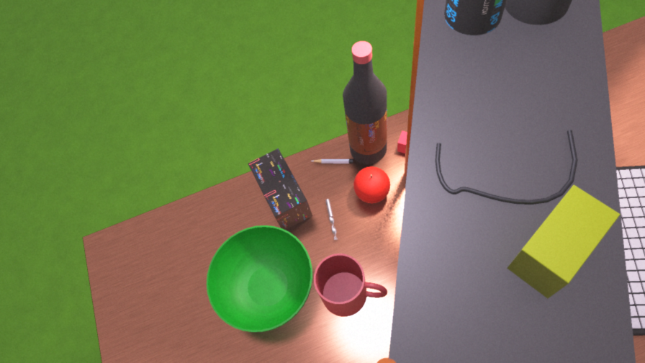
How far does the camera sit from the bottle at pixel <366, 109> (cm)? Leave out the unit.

81.2

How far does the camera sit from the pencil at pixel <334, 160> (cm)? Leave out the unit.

98.5

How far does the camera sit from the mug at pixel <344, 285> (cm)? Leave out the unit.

87.7

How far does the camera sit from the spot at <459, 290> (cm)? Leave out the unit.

35.6

